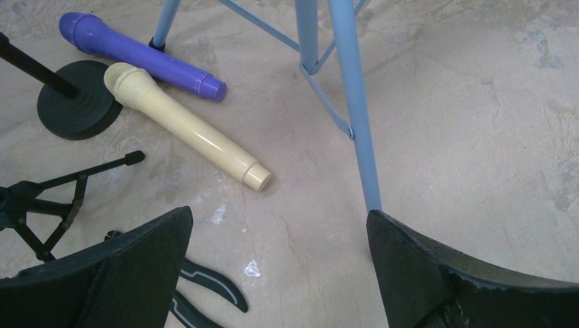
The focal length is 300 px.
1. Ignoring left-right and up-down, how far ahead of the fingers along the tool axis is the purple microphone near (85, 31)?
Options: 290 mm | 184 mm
290 mm
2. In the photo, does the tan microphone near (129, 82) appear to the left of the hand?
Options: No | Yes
Yes
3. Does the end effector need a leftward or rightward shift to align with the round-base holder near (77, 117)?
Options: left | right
left
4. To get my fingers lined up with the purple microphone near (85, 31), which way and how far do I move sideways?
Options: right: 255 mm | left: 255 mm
left: 255 mm
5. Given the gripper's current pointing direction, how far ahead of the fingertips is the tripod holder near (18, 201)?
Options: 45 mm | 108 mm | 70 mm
70 mm
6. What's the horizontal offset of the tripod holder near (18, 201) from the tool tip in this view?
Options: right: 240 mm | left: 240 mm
left: 240 mm
